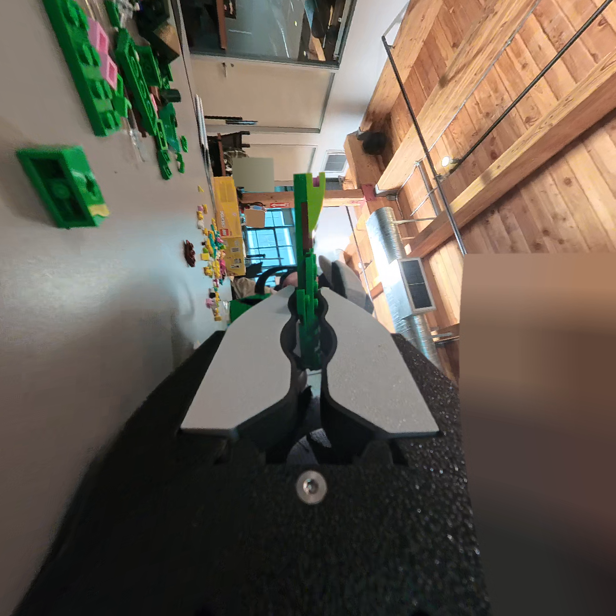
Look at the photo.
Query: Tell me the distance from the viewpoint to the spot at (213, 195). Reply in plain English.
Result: From the lens, the spot at (213, 195) is about 62.8 centimeters away.
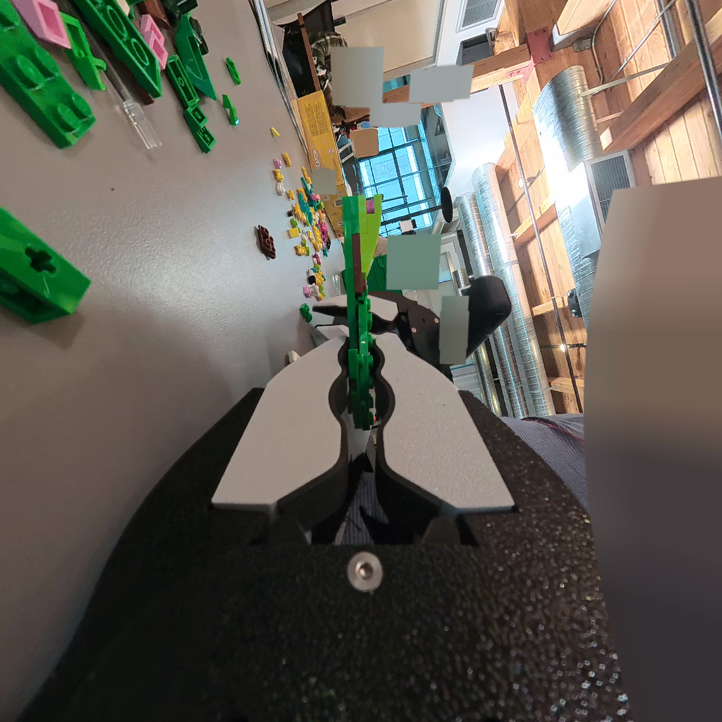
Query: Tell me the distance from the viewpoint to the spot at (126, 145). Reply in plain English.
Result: From the lens, the spot at (126, 145) is about 9.4 centimeters away.
